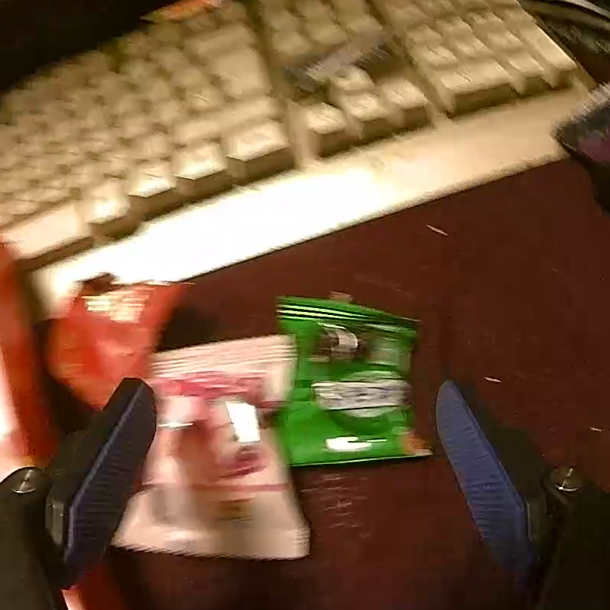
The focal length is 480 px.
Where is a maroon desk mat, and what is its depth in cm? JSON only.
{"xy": [549, 293], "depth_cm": 16.0}
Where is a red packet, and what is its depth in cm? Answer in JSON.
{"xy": [111, 331], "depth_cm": 17.3}
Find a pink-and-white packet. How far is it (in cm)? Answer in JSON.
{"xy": [223, 446], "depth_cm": 13.8}
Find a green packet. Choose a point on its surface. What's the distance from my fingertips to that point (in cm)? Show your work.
Where the fingertips would meet: pixel (296, 385), depth: about 13.1 cm
Green packet: pixel (353, 381), depth: about 14.9 cm
Ahead = object depth - fingertip depth = 14.9 - 13.1 = 1.8 cm
Right of the fingertips: about 1.8 cm
Down from the fingertips: about 0.4 cm
Straight-line distance = sqrt(ahead^2 + right^2 + down^2) = sqrt(1.8^2 + 1.8^2 + 0.4^2) = 2.6 cm
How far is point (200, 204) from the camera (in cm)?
21.2
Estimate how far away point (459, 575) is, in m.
0.118
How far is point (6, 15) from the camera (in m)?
0.214
